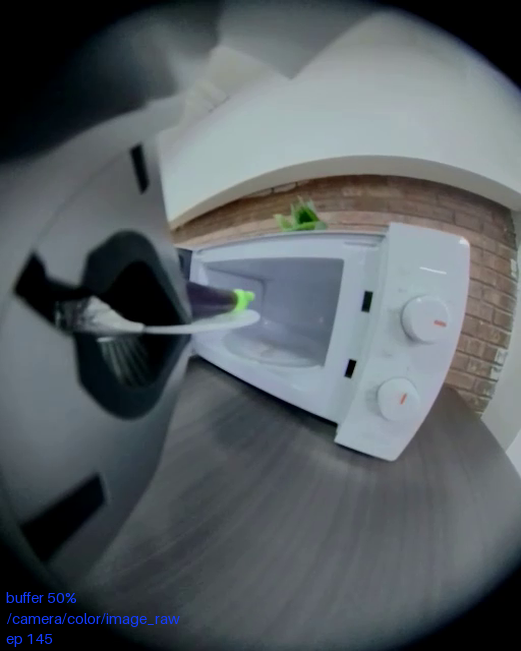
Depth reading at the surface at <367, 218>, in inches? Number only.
15.7
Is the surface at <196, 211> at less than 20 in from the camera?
No.
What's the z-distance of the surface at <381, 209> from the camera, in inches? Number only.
14.4
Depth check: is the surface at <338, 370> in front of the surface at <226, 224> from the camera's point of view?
Yes.
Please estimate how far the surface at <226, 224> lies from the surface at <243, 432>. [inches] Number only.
37.3
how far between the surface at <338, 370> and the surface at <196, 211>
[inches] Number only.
43.6
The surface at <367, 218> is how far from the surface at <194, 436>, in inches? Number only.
28.3
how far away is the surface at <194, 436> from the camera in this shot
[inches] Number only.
5.9
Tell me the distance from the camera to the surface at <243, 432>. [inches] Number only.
6.7
